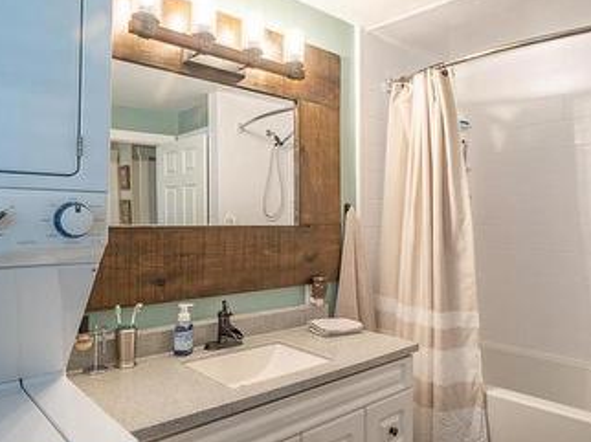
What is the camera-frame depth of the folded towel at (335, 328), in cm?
188.4
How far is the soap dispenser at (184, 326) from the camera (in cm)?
155.9
